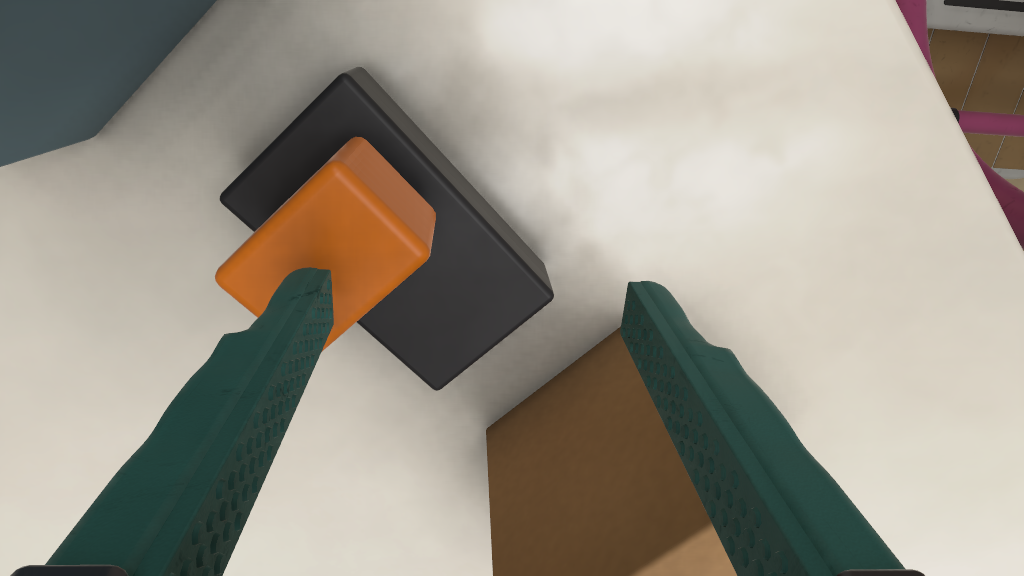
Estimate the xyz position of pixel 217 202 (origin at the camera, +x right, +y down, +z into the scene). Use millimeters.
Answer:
(-129, -37, 263)

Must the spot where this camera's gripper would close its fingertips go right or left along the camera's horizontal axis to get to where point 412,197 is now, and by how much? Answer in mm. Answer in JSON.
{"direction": "left", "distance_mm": 25}

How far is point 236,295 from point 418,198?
0.07m

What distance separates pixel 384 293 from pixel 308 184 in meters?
0.04

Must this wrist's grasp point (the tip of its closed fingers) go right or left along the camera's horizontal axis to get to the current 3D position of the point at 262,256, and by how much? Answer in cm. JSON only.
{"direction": "left", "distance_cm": 6.4}

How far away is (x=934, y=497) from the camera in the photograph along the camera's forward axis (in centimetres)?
36.6

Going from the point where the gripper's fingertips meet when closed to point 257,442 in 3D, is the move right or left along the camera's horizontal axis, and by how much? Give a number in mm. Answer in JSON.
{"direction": "left", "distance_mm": 36}

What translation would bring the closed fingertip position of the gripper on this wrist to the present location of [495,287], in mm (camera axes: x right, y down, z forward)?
(2, -4, 79)

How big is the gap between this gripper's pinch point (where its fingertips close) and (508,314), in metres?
0.09

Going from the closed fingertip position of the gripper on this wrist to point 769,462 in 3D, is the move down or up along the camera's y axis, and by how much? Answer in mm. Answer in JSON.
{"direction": "down", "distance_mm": 25}

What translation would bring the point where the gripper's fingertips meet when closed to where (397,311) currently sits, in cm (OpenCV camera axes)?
(-3.9, 0.6, 8.0)

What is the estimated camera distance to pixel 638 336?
155mm

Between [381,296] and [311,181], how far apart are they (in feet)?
0.13

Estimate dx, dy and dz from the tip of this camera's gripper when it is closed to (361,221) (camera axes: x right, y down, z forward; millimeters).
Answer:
(-35, -23, 4)

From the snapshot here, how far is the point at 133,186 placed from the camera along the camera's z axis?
0.845 feet

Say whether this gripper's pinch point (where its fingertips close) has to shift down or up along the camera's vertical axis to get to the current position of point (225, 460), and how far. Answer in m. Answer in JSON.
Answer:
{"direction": "down", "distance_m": 0.022}

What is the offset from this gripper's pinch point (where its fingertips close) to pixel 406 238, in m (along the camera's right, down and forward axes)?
(-0.022, -0.018, 0.008)

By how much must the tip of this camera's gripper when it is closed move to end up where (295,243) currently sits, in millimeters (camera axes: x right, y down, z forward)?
(-54, -17, 5)

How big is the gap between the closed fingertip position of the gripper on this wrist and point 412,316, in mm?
88

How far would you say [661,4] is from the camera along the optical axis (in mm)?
243
